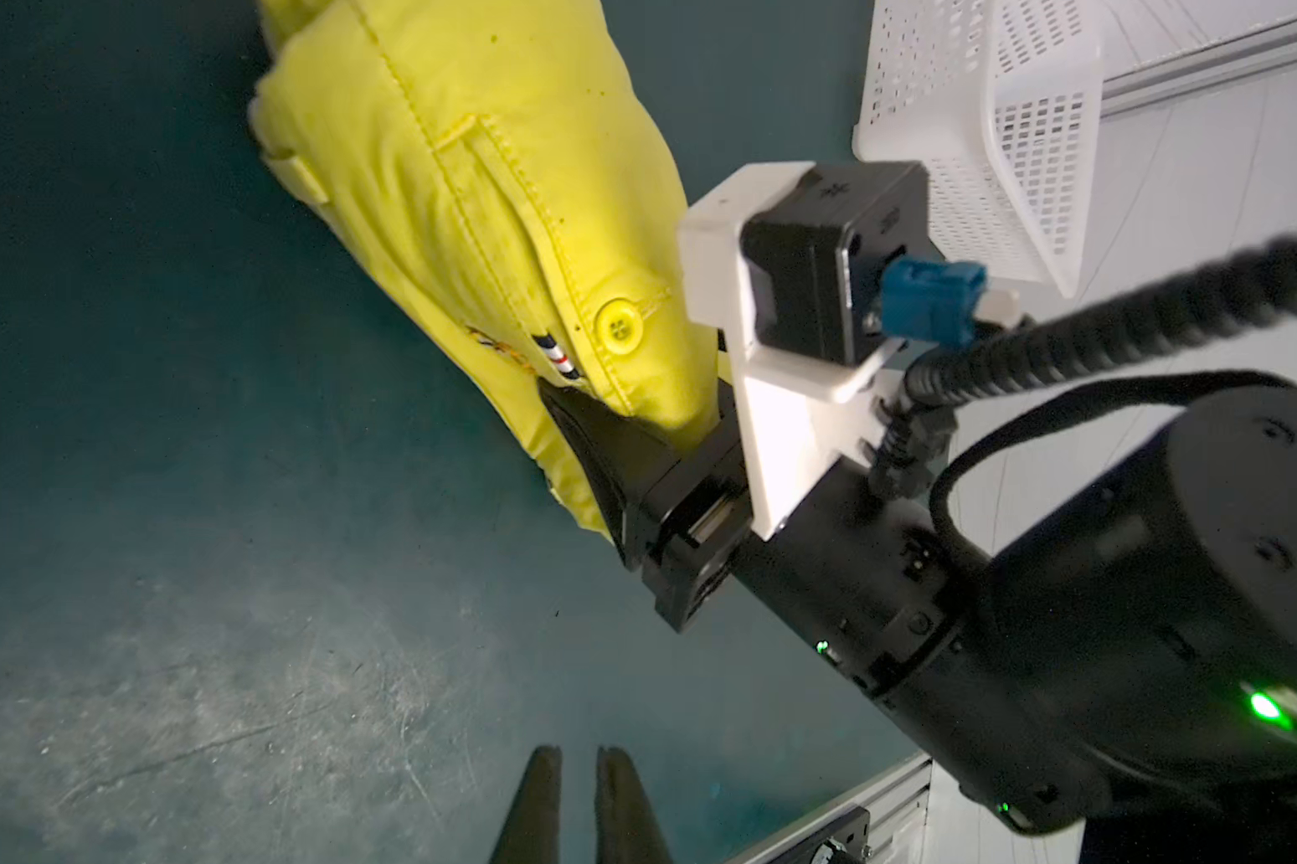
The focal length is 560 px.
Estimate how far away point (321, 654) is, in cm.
20.8
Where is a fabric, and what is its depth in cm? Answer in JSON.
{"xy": [485, 198], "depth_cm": 15.5}
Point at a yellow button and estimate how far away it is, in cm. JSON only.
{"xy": [618, 322], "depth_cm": 17.1}
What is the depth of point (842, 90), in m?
0.430
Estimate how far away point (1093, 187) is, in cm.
64.3
